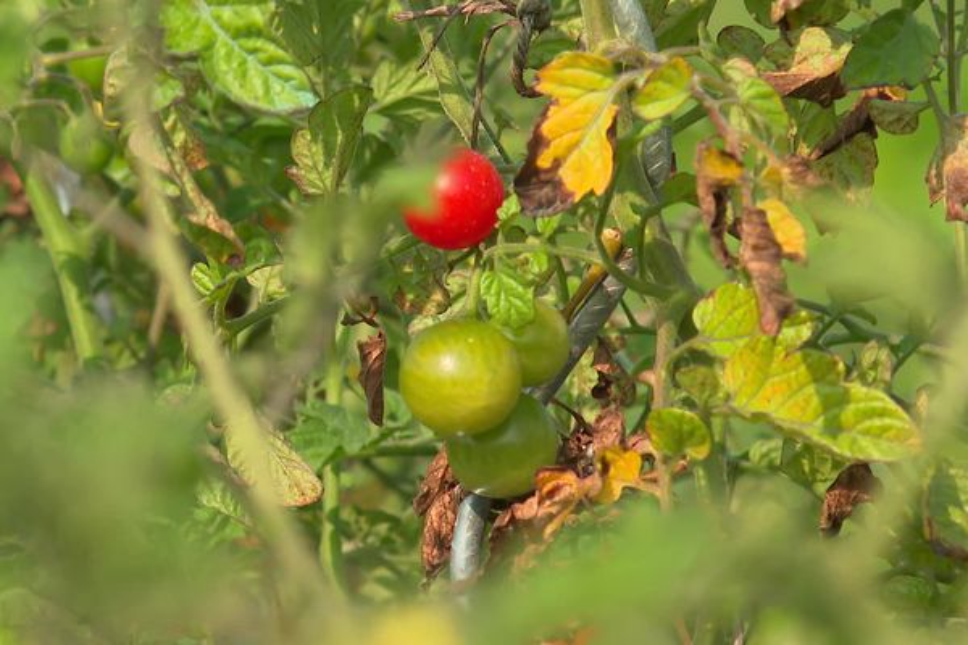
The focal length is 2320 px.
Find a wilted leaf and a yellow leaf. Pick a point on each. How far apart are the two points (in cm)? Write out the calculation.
Wilted leaf: pixel (817, 402), depth ≈ 68.1 cm
Yellow leaf: pixel (578, 121), depth ≈ 68.0 cm
Difference across the image ≈ 10.8 cm
Depth difference = 68.1 - 68.0 = 0.1 cm
Total distance = √(difference across the image² + depth difference²) = √(10.8² + 0.1²) = 10.8 cm
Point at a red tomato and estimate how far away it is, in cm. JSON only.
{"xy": [460, 203], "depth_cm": 71.8}
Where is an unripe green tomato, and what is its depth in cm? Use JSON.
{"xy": [460, 376], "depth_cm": 70.5}
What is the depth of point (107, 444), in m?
0.385
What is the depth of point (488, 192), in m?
0.730
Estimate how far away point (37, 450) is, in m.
0.395
